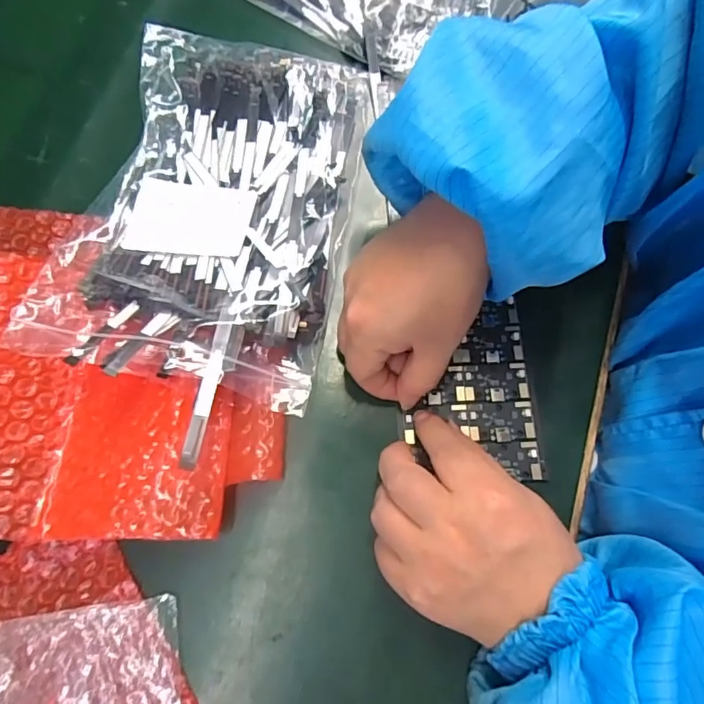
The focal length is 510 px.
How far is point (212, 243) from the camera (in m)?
0.274
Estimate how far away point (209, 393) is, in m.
0.235
